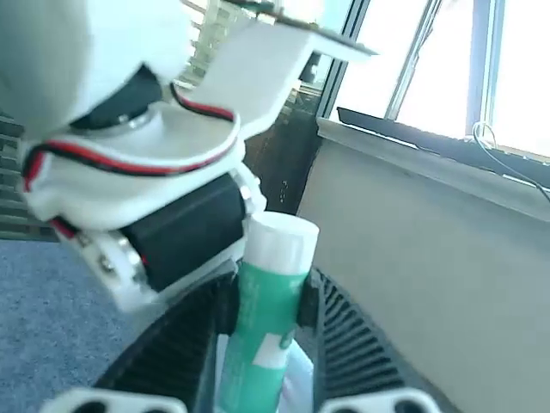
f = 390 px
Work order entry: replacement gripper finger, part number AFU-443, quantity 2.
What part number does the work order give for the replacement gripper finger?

The part number for the replacement gripper finger is AFU-443.

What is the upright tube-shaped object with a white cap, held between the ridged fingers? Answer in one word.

Glue

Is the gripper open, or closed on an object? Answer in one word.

Closed

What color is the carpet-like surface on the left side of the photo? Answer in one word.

Blue

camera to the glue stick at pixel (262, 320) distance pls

11.6cm

